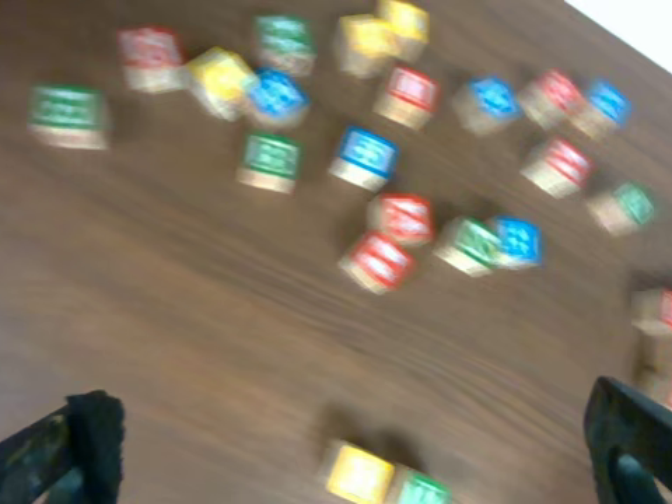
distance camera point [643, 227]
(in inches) It's roughly 17.1 in from the lens.
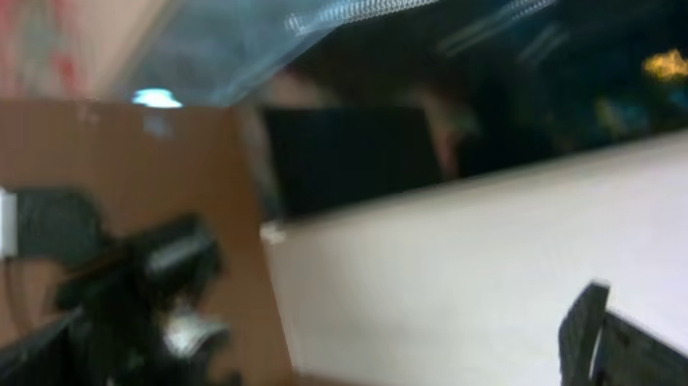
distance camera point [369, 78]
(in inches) It's roughly 39.9 in from the lens.
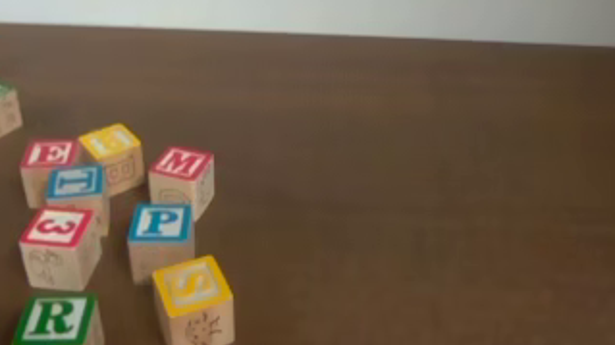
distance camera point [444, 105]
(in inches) It's roughly 20.2 in from the lens.
